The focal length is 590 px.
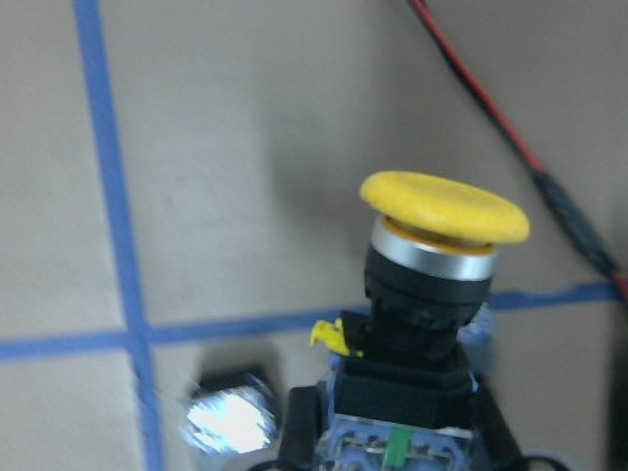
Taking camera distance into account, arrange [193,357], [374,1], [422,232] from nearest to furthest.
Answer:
[422,232]
[374,1]
[193,357]

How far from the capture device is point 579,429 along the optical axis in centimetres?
28.7

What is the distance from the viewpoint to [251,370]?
27.5 centimetres

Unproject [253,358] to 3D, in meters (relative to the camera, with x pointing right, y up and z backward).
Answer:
(-0.028, -0.057, -0.275)

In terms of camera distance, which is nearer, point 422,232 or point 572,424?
point 422,232

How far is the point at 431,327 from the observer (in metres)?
0.13

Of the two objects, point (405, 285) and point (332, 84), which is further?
point (332, 84)

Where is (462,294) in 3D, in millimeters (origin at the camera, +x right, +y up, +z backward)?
(33, -13, -128)

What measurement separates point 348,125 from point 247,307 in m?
0.09

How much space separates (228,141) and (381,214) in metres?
0.13

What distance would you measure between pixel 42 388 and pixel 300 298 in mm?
125

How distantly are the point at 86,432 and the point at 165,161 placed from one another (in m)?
0.13

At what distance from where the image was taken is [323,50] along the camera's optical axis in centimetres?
24.4

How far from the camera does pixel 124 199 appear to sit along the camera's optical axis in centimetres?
25.7

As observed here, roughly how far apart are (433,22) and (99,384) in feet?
0.72

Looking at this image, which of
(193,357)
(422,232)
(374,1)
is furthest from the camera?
(193,357)

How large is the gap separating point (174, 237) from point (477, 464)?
0.17 metres

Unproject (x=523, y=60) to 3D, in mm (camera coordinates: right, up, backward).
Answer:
(90, 75, -246)

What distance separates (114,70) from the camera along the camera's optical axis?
9.64 inches

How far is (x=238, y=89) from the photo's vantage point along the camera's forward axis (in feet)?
0.81

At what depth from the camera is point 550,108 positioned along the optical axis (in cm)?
25.1

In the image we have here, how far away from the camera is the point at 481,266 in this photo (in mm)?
127
